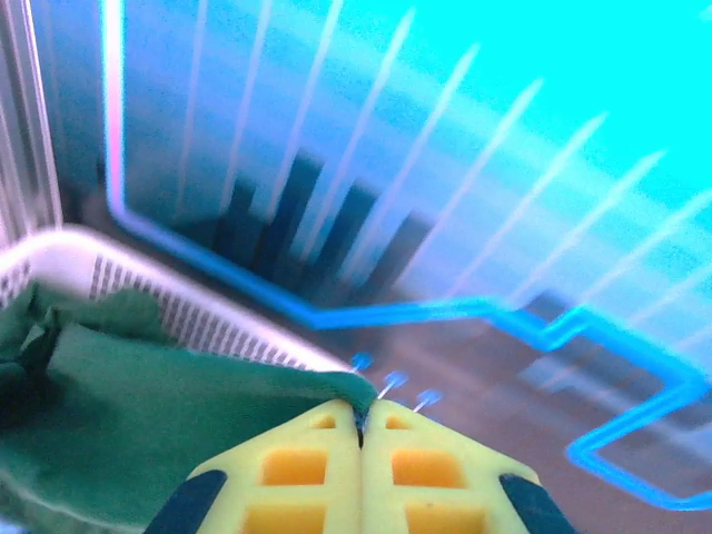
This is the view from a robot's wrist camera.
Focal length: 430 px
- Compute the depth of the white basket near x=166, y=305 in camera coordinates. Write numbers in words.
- Forty-two centimetres.
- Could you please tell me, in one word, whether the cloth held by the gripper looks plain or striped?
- Plain
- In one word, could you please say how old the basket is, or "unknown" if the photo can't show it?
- Unknown
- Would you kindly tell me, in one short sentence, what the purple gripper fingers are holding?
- The gripper fingers are yellow, not purple, and they are holding a piece of fabric.
